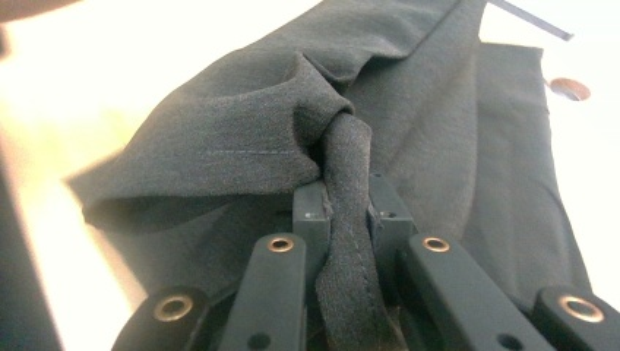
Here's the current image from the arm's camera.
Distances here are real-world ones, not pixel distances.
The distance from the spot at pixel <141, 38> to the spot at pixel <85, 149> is 0.168 metres.
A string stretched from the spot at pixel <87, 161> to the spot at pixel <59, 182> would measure 0.026 metres.
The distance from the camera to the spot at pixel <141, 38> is 0.375 metres.
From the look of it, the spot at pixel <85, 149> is 0.281 metres from the camera.
